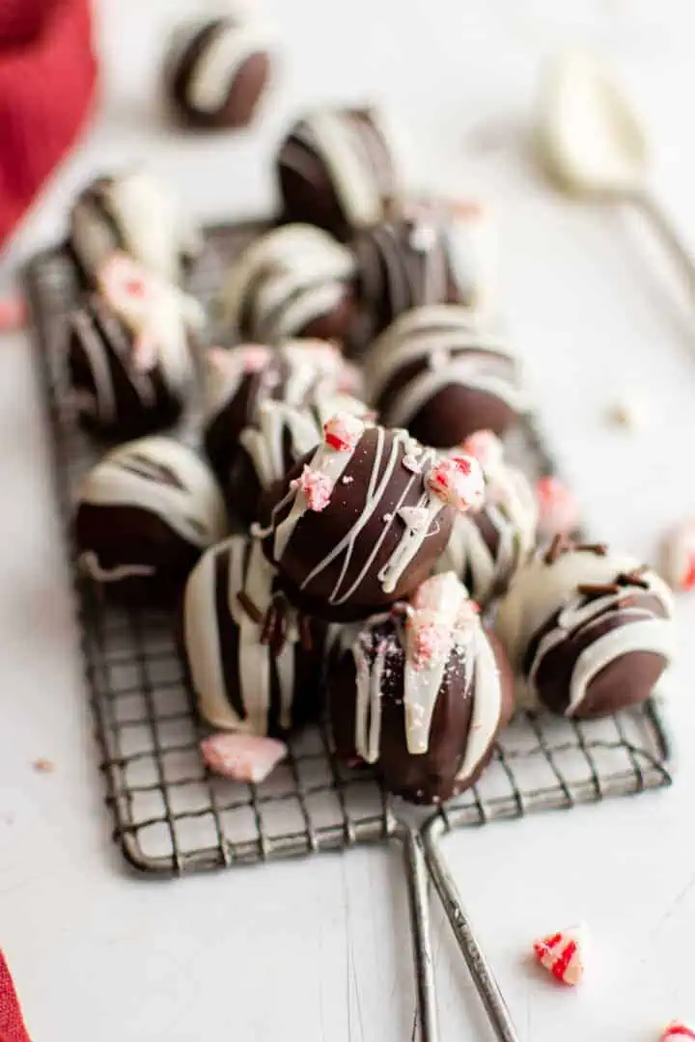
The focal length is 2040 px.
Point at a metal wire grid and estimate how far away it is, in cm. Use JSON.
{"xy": [312, 778], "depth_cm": 36.2}
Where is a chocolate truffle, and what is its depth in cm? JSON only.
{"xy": [420, 693], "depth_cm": 33.8}
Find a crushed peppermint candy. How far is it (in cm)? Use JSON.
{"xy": [241, 755], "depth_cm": 35.8}
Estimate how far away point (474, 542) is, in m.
0.366
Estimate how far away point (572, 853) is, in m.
0.353
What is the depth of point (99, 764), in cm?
36.5
